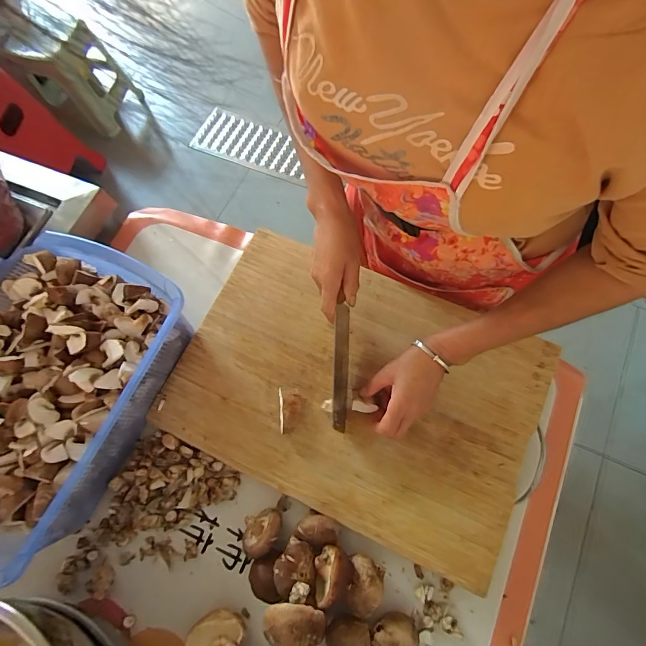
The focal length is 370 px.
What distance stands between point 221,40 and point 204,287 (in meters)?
2.140

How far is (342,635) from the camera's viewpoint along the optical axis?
15.73 inches

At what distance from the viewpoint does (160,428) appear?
52.4 cm

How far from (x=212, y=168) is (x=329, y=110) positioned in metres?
1.785

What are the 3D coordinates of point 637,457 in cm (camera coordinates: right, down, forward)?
(110.0, 47.0, 120.0)

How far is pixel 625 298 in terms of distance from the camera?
326 mm

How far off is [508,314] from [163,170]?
1.825 meters

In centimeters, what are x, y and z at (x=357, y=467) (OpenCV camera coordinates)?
(4.7, 18.6, 47.3)

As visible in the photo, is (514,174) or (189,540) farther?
(189,540)

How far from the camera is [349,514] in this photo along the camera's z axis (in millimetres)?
458

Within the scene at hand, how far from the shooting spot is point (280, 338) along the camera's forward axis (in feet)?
1.775

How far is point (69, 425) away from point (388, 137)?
0.467 metres

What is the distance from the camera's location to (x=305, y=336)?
0.540 m

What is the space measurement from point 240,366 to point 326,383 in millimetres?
127

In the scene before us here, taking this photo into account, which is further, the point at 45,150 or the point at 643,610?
the point at 45,150

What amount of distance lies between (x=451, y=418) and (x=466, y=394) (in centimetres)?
3.8

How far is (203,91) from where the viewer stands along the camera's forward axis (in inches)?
80.71

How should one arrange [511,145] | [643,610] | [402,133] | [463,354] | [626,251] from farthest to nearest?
[643,610]
[463,354]
[626,251]
[402,133]
[511,145]

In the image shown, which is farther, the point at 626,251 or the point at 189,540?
the point at 189,540

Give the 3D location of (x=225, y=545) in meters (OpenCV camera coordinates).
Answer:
(-0.121, 0.284, 0.483)

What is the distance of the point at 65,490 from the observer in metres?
0.421

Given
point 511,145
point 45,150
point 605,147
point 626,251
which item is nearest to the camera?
point 605,147

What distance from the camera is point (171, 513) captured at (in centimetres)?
49.1
